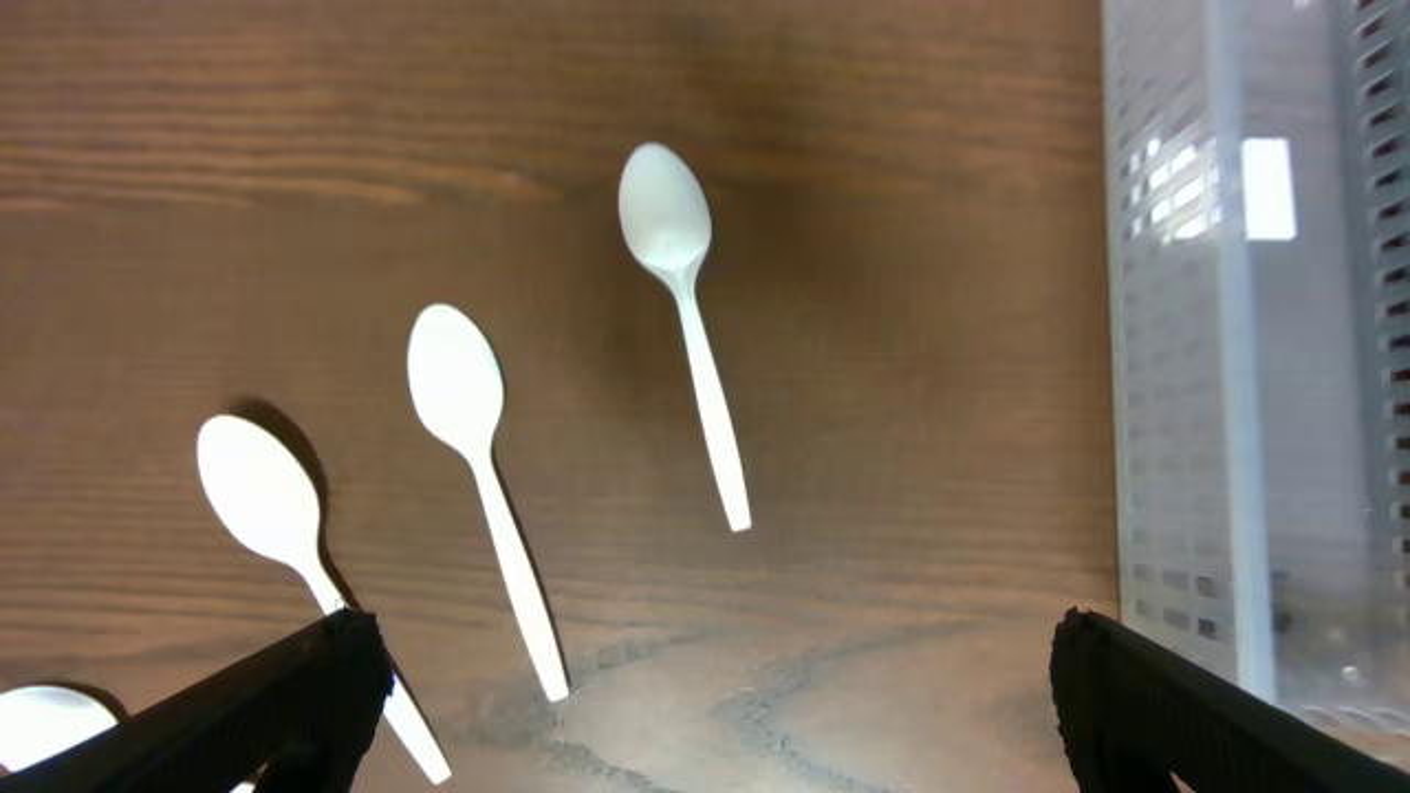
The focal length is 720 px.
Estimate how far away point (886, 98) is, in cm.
31.3
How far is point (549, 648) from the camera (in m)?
0.29
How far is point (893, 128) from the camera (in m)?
0.31
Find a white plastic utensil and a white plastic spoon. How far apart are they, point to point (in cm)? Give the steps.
White plastic utensil: pixel (664, 208), depth ≈ 30.4 cm
White plastic spoon: pixel (256, 483), depth ≈ 28.6 cm
Offset in the image plane ≈ 19.9 cm
Depth offset = 30.4 − 28.6 = 1.8 cm
Straight-line distance = √(offset in the image plane² + depth offset²) = √(19.9² + 1.8²) = 20.0 cm
